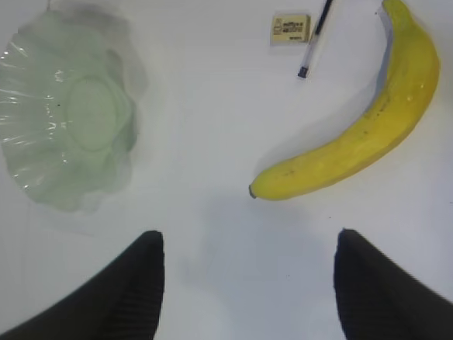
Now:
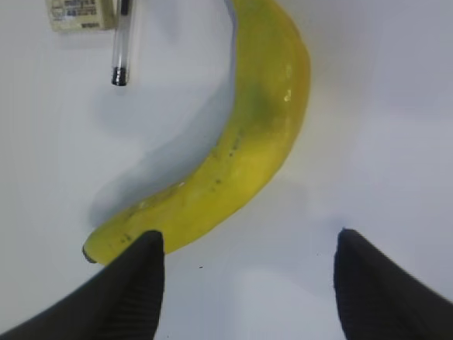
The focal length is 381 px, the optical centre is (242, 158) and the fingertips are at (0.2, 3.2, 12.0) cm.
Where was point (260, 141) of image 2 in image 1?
[400, 107]
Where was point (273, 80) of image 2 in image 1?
[415, 72]
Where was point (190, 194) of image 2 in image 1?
[344, 141]
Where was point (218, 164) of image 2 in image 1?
[367, 121]
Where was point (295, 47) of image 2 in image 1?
[432, 57]
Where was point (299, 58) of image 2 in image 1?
[433, 63]
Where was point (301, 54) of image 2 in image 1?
[435, 63]
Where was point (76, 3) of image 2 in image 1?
[290, 25]
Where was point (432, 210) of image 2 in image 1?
out of view
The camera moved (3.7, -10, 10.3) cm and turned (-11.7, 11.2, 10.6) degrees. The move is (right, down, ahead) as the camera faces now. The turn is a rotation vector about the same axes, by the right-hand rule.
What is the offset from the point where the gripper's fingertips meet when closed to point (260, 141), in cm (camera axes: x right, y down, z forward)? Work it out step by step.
In image 1: (400, 107)
Lens distortion: small
Without the rotation = (400, 107) rotated by (11.7, -11.2, -10.6) degrees = (306, 8)
Disparity in y = 8 − 141 = -133 px
Pixels from centre = 8 − 158 = -150 px
Depth = (focal length × move down − pixels from centre × move ahead) / disparity = (381 × (-10) − (-150) × 10.3) / (-133) = (-3810 − (-1545)) / (-133) = -2265 / (-133) = 17.0 cm
Right of the camera = (x − centre x) × depth / focal length = (260 − 242) × 17.0 / 381 = 0.8 cm
Down from the camera = (y − centre y) × depth / focal length = (141 − 158) × 17.0 / 381 = -0.8 cm
Offset = (right, down, depth) − fingertips = (0.8, -0.8, 17.0) − (0.2, 3.2, 12.0) = (0.6, -4.0, 5.0) cm
Is that point where the fingertips would close? no
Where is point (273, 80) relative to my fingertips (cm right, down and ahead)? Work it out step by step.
In image 1: (415, 72)
Lens distortion: small
Without the rotation = (415, 72) rotated by (11.7, -11.2, -10.6) degrees = (315, -31)
Disparity in y = -31 − 80 = -111 px
Pixels from centre = -31 − 158 = -189 px
Depth = (focal length × move down − pixels from centre × move ahead) / disparity = (381 × (-10) − (-189) × 10.3) / (-111) = (-3810 − (-1946.7)) / (-111) = -1863.3 / (-111) = 16.8 cm
Right of the camera = (x − centre x) × depth / focal length = (273 − 242) × 16.8 / 381 = 1.4 cm
Down from the camera = (y − centre y) × depth / focal length = (80 − 158) × 16.8 / 381 = -3.4 cm
Offset = (right, down, depth) − fingertips = (1.4, -3.4, 16.8) − (0.2, 3.2, 12.0) = (1.2, -6.6, 4.8) cm
Is that point where the fingertips would close? no
